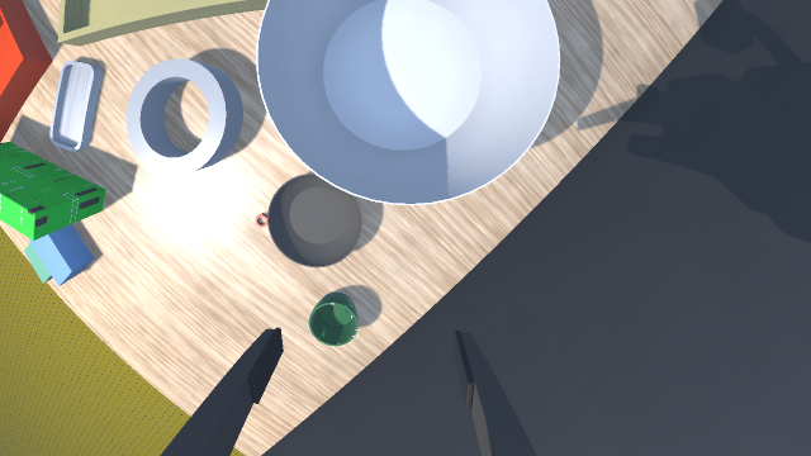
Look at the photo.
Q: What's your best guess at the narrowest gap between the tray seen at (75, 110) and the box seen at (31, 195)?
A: 2.9 cm
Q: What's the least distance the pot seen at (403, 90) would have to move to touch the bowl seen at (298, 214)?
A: 2.9 cm
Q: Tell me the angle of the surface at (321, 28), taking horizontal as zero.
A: 72°
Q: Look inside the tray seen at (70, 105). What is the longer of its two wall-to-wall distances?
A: 9.1 cm
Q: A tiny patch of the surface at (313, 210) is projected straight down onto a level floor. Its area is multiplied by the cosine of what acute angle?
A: 0°
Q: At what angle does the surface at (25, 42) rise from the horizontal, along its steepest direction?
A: 90°
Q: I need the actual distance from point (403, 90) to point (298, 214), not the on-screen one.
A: 15.9 cm
